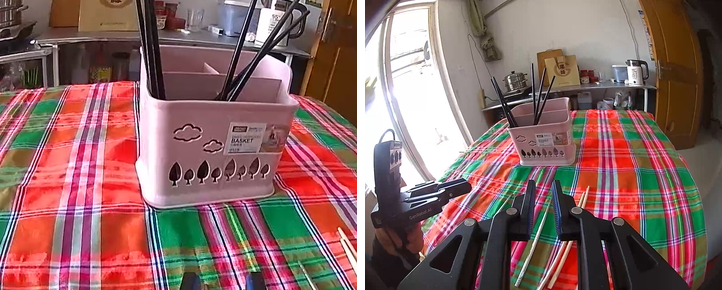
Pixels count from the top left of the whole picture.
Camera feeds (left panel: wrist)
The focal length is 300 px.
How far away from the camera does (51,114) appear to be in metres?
0.47

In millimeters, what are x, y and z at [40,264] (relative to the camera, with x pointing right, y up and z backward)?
(-116, -90, -214)

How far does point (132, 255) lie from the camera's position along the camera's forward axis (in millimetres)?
235

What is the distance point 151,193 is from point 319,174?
0.22m

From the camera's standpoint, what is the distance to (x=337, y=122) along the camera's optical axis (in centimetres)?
56.8

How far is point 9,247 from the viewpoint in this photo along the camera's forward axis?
8.84 inches

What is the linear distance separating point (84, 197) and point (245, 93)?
0.19 meters

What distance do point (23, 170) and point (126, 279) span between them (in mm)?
197

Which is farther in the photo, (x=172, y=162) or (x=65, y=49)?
(x=65, y=49)

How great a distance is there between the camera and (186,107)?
24.9 cm

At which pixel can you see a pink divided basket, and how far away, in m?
(215, 139), 0.274 m

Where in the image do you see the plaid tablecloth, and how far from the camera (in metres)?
[33, 252], 0.223 metres

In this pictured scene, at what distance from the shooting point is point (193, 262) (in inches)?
9.14

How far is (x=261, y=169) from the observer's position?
0.31 metres

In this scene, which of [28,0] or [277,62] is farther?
[28,0]

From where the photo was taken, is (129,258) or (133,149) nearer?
(129,258)

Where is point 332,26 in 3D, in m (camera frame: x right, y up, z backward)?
(0.693, 0.602, -1.233)

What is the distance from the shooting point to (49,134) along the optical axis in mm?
411

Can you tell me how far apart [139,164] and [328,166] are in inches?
10.19
